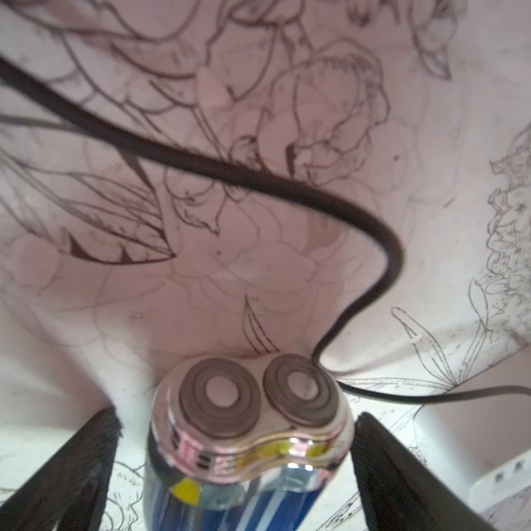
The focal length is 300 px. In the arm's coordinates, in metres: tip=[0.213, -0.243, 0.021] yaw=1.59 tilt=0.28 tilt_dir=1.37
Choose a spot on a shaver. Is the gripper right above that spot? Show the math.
Shaver: at (252, 399)
Going straight down, the gripper lands at: (236, 429)
Offset right in the picture ≈ 0.001 m
Offset up in the picture ≈ 0.024 m
Picture right, in the arm's axes = (cos(yaw), sin(yaw)) = (cos(1.59), sin(1.59)) = (-0.019, 1.000)
Picture up, in the arm's axes = (-sin(yaw), cos(yaw)) = (-1.000, -0.019)
Move = offset right × picture right + offset up × picture up = 0.001 × (-0.019, 1.000) + 0.024 × (-1.000, -0.019) = (-0.024, 0.001) m
New position = tip + move = (0.213, -0.243) + (-0.024, 0.001) = (0.189, -0.242) m
Length of the move = √((-0.024)² + 0.001²) = 0.024 m
Lined up (within 0.02 m)? 0.024 ≥ 0.02, so no
